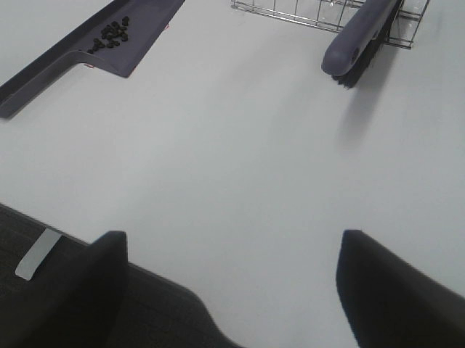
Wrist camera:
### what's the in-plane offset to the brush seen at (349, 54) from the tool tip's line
Right 11.6 cm, up 4.4 cm.

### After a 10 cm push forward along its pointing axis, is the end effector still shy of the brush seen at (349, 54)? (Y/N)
Y.

